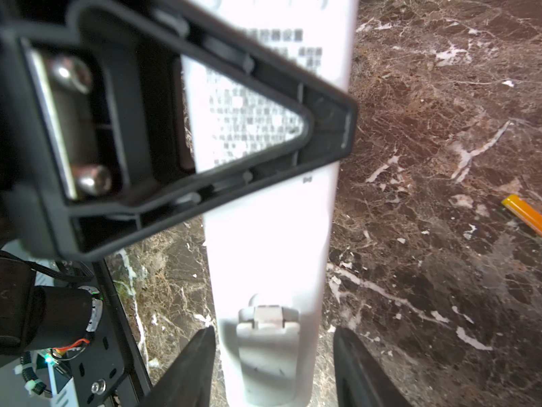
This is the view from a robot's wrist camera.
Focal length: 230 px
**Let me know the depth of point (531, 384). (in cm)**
14.5 centimeters

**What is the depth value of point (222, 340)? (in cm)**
10.3 centimeters

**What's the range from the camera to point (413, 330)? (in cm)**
17.7 centimeters

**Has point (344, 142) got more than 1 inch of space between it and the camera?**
yes

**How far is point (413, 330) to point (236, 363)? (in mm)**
149 millimeters

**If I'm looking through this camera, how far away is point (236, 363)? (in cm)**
10.5 centimeters

